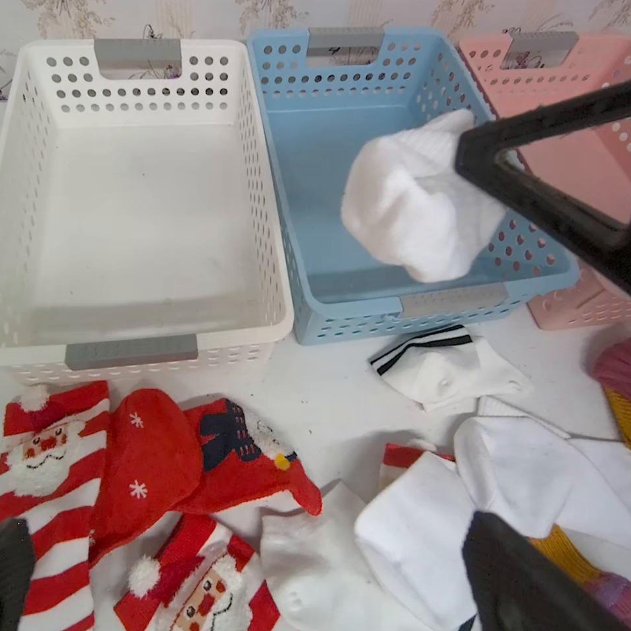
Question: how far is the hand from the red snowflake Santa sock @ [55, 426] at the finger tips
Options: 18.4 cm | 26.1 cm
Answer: 26.1 cm

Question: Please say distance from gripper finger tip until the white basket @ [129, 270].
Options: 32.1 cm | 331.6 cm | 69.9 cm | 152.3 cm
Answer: 32.1 cm

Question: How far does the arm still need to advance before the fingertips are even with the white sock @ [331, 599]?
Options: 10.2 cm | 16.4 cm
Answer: 10.2 cm

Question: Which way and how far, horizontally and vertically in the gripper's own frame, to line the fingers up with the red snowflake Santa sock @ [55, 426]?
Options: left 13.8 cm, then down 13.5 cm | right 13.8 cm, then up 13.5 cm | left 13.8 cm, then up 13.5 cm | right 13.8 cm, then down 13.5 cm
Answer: left 13.8 cm, then down 13.5 cm

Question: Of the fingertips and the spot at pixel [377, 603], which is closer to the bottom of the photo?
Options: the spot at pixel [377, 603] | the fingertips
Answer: the spot at pixel [377, 603]

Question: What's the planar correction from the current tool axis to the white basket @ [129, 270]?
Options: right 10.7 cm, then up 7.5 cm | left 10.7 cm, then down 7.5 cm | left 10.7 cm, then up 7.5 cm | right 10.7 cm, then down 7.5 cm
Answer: left 10.7 cm, then down 7.5 cm

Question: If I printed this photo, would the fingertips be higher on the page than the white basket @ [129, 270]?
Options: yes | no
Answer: no

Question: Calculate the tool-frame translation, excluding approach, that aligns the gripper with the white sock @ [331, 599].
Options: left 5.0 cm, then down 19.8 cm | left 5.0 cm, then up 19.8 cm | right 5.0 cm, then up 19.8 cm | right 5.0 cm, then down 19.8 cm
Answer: right 5.0 cm, then down 19.8 cm

